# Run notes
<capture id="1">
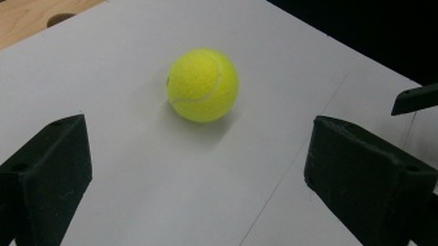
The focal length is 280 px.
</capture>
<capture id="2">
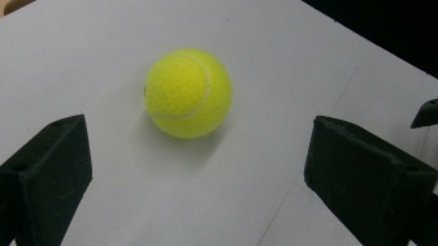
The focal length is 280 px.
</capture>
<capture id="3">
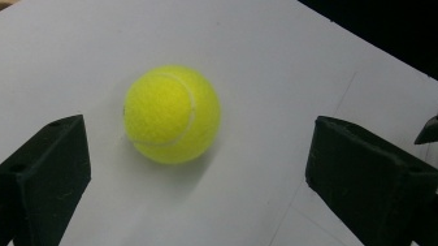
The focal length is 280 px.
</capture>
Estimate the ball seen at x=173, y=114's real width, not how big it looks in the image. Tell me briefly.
Somewhere near 6.2 cm.
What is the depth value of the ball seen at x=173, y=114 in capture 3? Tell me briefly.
16.5 cm, roughly.
